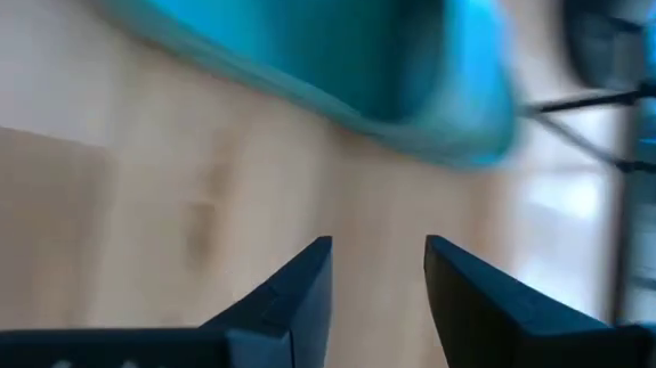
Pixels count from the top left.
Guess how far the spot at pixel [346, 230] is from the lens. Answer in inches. 8.4in
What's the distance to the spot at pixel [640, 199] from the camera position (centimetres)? 44.2cm
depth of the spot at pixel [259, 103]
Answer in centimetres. 18.7cm
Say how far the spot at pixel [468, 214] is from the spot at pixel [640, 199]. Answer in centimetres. 33.6cm
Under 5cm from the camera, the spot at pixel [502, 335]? no
